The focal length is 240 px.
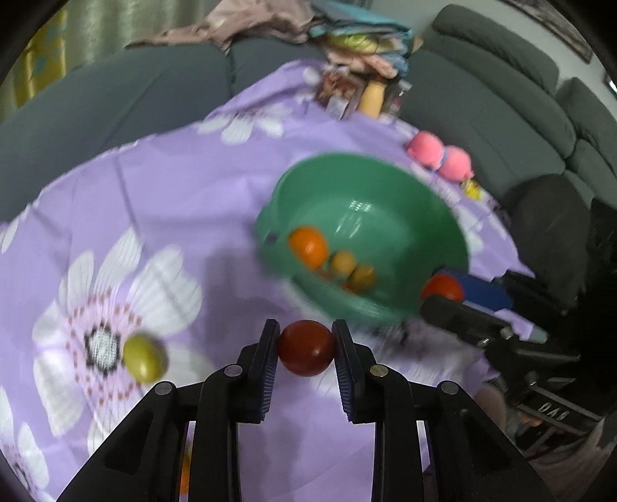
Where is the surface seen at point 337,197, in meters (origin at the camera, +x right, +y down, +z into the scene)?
(0.038, -0.086, 0.291)

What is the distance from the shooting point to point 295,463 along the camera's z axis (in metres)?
0.142

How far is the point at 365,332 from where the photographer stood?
201 mm

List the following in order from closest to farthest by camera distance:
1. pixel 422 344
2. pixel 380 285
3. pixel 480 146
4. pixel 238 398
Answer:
pixel 238 398, pixel 422 344, pixel 380 285, pixel 480 146

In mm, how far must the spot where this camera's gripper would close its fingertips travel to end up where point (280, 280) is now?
81

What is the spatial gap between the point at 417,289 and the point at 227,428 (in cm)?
25.0

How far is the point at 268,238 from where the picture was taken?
0.590 feet

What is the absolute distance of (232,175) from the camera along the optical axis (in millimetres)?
296

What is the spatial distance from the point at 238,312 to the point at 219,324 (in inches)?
0.80

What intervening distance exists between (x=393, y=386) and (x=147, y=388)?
20.3cm

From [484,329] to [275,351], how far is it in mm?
102

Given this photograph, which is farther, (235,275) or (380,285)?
(380,285)

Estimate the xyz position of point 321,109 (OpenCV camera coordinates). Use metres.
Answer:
(0.033, -0.350, 0.455)

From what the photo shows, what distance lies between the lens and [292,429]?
161 millimetres

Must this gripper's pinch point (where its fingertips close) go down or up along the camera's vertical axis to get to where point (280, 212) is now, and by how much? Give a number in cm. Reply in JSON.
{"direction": "up", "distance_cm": 8.1}

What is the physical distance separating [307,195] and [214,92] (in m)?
0.397

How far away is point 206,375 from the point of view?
17.5 centimetres

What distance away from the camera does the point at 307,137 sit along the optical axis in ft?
1.311

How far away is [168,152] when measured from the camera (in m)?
0.320

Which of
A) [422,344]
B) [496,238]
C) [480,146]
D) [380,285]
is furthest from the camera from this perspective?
[480,146]

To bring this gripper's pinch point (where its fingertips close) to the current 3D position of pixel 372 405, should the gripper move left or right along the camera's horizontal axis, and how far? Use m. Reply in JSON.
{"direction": "right", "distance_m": 0.022}

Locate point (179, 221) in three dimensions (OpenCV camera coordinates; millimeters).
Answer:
(-147, -50, 243)

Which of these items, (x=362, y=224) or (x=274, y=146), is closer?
(x=362, y=224)

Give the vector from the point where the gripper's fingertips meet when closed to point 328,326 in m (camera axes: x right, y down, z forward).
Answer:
(0.018, 0.016, 0.061)

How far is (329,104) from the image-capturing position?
49.2 cm

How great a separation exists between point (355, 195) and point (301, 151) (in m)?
0.123

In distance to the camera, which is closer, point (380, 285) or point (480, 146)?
point (380, 285)
